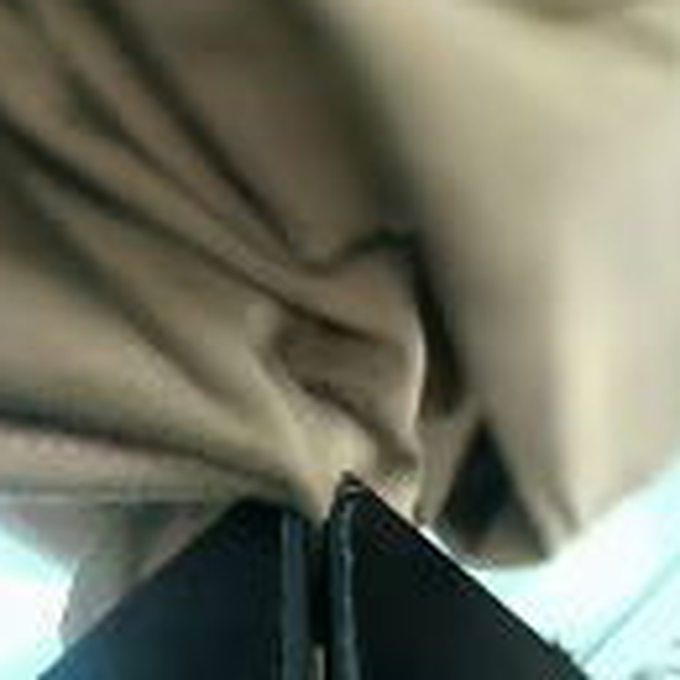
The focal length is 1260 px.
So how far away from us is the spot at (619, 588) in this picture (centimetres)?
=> 47.6 centimetres
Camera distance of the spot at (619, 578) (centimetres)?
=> 47.4 centimetres
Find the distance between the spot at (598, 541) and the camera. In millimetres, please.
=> 459 millimetres
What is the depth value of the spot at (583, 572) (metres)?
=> 0.453 metres
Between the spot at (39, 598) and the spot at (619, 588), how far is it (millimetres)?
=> 271 millimetres
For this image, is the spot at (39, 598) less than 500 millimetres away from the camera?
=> Yes
